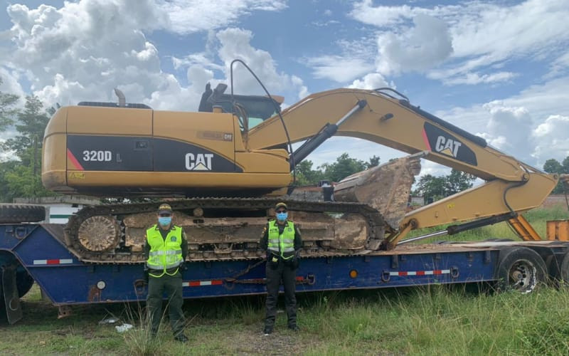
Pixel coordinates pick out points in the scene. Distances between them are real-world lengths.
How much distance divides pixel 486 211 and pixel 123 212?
19.9 ft

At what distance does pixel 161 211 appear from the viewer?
531 cm

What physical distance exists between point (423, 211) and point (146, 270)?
4.56m

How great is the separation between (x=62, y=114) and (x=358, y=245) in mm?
4434

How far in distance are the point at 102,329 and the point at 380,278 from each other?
13.1 feet

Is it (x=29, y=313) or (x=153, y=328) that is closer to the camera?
(x=153, y=328)

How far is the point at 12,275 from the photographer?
603 cm

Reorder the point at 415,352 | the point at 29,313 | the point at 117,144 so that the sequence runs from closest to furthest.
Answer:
1. the point at 415,352
2. the point at 117,144
3. the point at 29,313

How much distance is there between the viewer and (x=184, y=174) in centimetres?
578

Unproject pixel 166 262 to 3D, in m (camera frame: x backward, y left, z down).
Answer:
(-5.26, 1.42, 1.01)

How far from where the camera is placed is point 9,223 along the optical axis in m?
5.88

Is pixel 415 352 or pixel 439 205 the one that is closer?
pixel 415 352

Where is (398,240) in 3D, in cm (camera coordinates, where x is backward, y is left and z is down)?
(-726, -189, 103)

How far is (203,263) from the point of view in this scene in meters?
6.00

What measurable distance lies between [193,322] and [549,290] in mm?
5264

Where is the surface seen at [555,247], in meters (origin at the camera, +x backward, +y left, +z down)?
(-7.41, -4.58, 1.17)

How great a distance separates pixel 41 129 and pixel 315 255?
3410 cm

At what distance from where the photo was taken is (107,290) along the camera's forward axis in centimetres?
580

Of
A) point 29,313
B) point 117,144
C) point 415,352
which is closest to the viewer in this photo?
point 415,352

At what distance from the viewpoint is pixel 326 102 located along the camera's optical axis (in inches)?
276

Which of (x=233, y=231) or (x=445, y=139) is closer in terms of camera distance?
(x=233, y=231)

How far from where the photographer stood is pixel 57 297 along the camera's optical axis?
5707 millimetres

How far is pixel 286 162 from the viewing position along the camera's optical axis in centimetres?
626
